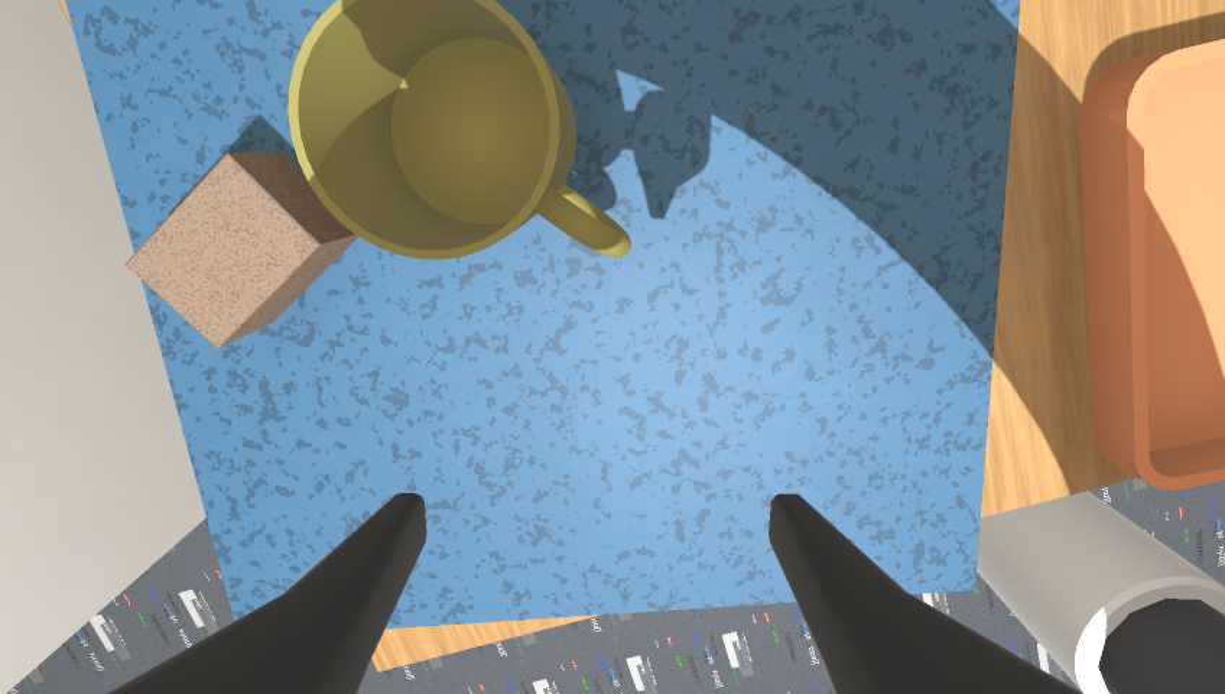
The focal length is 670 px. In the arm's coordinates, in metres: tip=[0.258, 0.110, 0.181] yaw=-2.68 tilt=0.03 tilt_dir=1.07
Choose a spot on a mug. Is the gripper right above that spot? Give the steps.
Mug: pixel (436, 129)
Spot straight below the gripper: (607, 326)
Gap right in the picture ≈ -0.076 m
Gap up in the picture ≈ 0.089 m
Picture right, in the arm's axes = (cos(yaw), sin(yaw)) = (cos(-2.68), sin(-2.68)) = (-0.895, -0.445)
Picture up, in the arm's axes = (-sin(yaw), cos(yaw)) = (0.445, -0.895)
Move = gap right · picture right + gap up · picture up = -0.076 · (-0.895, -0.445) + 0.089 · (0.445, -0.895) = (0.108, -0.046) m
Target = tip + move = (0.258, 0.110) + (0.108, -0.046) = (0.366, 0.064) m
Length of the move = √(0.108² + (-0.046)²) = 0.117 m
Lined up (within 0.02 m)? 0.117 ≥ 0.02, so no
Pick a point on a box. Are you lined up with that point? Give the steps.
Box: pixel (241, 246)
Spot straight below the gripper: (607, 326)
Gap right in the picture ≈ -0.144 m
Gap up in the picture ≈ 0.043 m
Picture right, in the arm's axes = (cos(yaw), sin(yaw)) = (cos(-2.68), sin(-2.68)) = (-0.895, -0.445)
Picture up, in the arm's axes = (-sin(yaw), cos(yaw)) = (0.445, -0.895)
Move = gap right · picture right + gap up · picture up = -0.144 · (-0.895, -0.445) + 0.043 · (0.445, -0.895) = (0.148, 0.026) m
Target = tip + move = (0.258, 0.110) + (0.148, 0.026) = (0.406, 0.136) m
Length of the move = √(0.148² + 0.026²) = 0.150 m
Lined up (within 0.02 m)? 0.150 ≥ 0.02, so no
